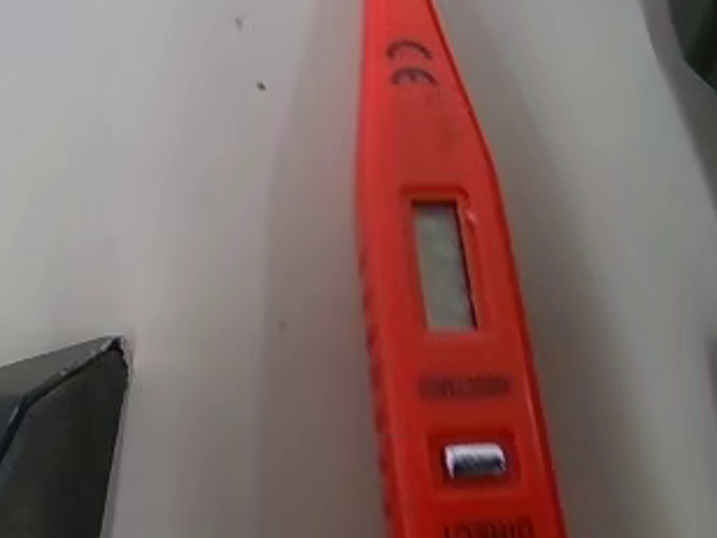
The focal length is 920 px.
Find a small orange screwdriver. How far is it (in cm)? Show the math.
Position in the image: (438, 322)
Endpoints: (364, 290), (510, 262)
Span in pixels = sqrt((510 - 364)^2 + (290 - 262)^2) = 149 px
Real span ≈ 1.6 cm
Depth = focal length * real span / span in pixels = 920 * 1.6 / 149 = 9.9 cm
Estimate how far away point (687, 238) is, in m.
0.12
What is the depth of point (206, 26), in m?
0.12
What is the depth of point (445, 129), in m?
0.11
